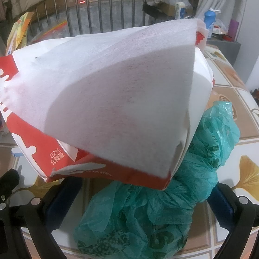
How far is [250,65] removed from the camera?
730 millimetres

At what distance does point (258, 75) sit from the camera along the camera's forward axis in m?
0.752

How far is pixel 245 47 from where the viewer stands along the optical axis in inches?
27.24

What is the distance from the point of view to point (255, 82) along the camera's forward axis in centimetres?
82.3
